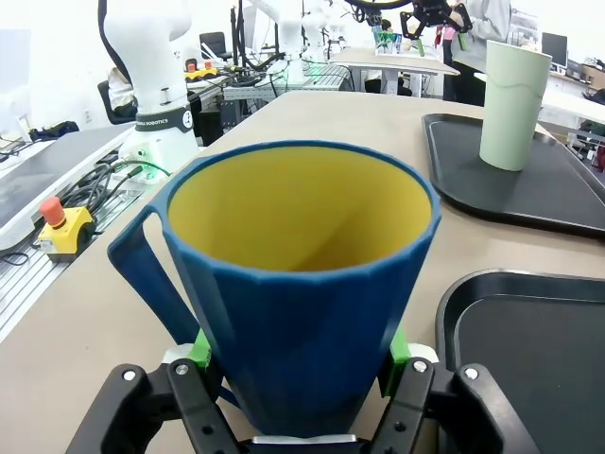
(1) Looking at this photo, what's the depth of point 561,195? Report lengths in cm.
Solution: 32.8 centimeters.
(2) Does point 326,203 appear closer to the camera than point 422,398 in this picture? (yes/no)
Solution: No.
(3) From where this photo was taken, how far away is point 491,240? Report lengths in cm.
Solution: 26.5 centimeters.
